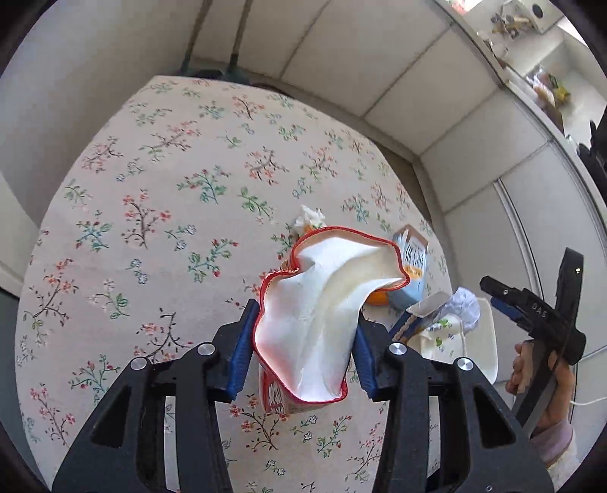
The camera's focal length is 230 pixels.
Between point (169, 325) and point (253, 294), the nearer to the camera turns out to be point (169, 325).
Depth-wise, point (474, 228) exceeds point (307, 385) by 661 millimeters.
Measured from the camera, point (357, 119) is 933 millimeters away.
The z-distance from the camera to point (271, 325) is 99 millimeters.
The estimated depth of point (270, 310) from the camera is 104 millimeters.
